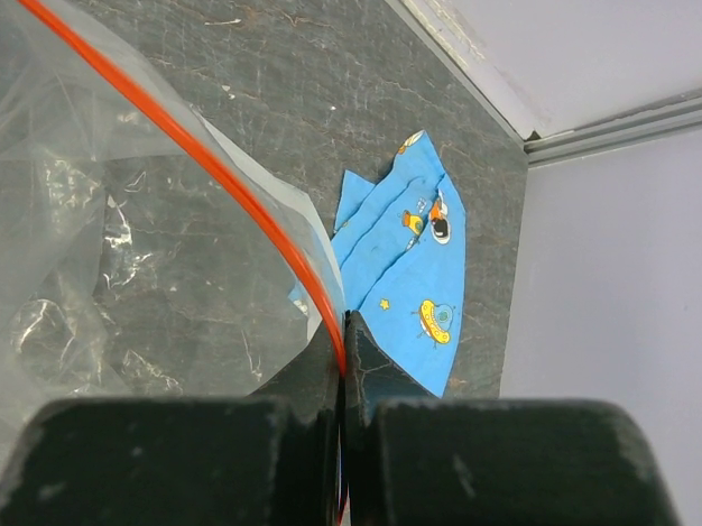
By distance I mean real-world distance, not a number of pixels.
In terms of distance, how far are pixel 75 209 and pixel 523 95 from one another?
1.958ft

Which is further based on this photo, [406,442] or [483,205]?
[483,205]

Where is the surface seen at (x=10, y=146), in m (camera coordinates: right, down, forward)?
(-0.210, -0.072, 0.267)

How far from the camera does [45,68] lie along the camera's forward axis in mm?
270

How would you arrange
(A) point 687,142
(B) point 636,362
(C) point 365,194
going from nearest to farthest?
(C) point 365,194 < (B) point 636,362 < (A) point 687,142

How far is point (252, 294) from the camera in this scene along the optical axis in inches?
13.73

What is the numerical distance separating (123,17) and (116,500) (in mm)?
352

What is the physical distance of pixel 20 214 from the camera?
272 millimetres

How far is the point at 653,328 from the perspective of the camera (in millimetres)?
518

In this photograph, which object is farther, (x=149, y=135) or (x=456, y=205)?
(x=456, y=205)

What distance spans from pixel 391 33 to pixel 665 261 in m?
0.429

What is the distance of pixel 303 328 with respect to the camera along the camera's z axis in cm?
37.1

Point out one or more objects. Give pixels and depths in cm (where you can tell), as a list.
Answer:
- clear zip-top bag (126,254)
- blue printed cloth (416,277): 46.0 cm

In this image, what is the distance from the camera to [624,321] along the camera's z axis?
543mm

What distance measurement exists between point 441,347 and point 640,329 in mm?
258

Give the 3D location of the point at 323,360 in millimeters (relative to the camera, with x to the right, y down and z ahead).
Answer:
(-6, 22, 99)

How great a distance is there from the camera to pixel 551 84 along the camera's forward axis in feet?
1.996

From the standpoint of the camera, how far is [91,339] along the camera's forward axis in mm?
286
